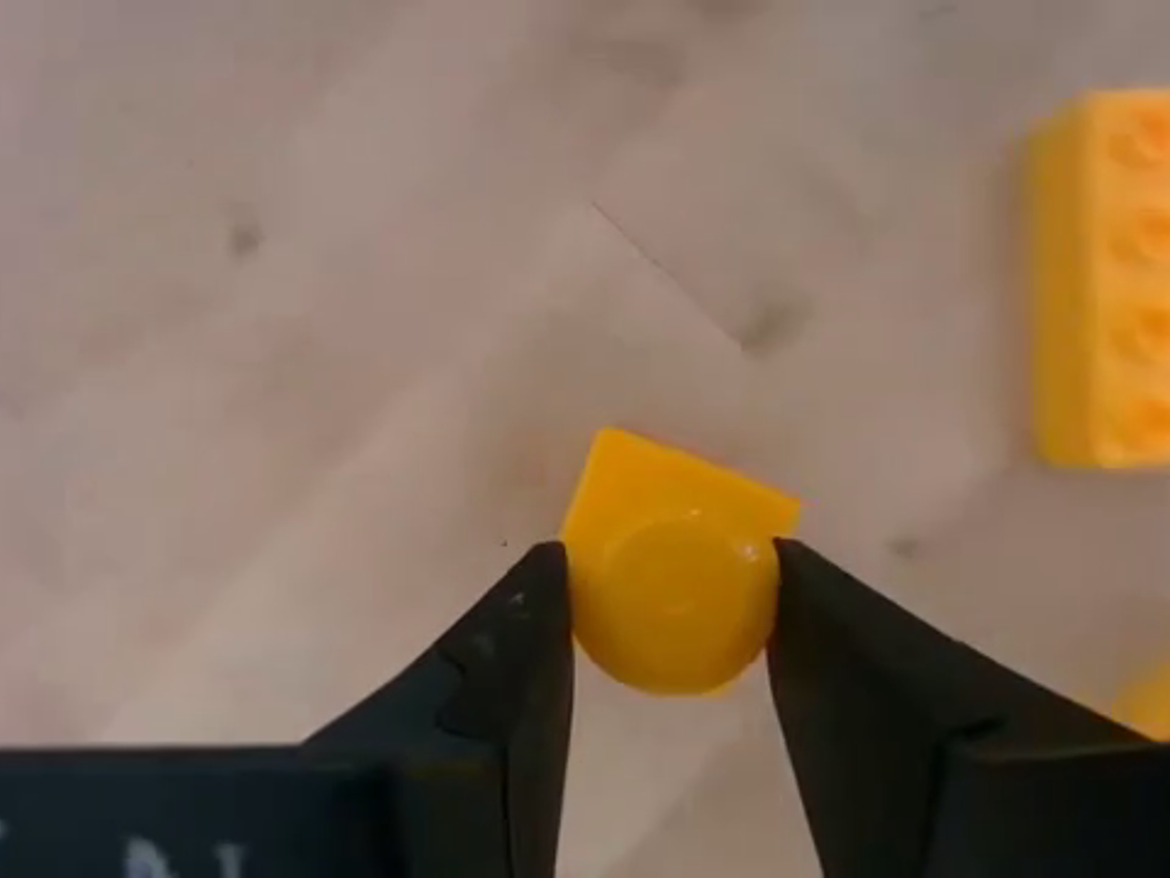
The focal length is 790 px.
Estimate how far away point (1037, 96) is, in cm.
14.9
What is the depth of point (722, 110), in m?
0.145
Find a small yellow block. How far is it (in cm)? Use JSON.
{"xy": [669, 581], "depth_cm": 9.4}
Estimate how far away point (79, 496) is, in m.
0.141
